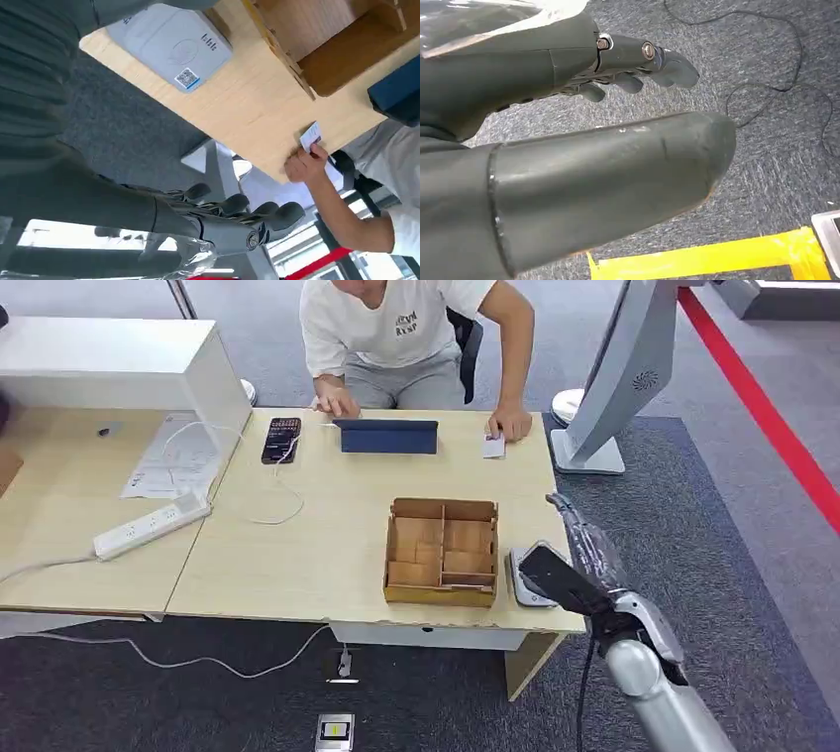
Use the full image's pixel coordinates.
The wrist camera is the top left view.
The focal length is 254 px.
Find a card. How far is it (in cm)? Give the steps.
Location: (310, 136)
Opposite edges: (302, 147), (319, 127)
Span in the image = sqrt((319 - 302)**2 + (147 - 127)**2) = 26 px
Real span ~ 5.8 cm
Distance from the camera = focal length * real span / span in the image = 254 * 5.8 / 26 = 56.7 cm
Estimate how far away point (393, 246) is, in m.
0.682
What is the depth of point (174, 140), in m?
1.543
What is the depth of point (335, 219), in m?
0.673
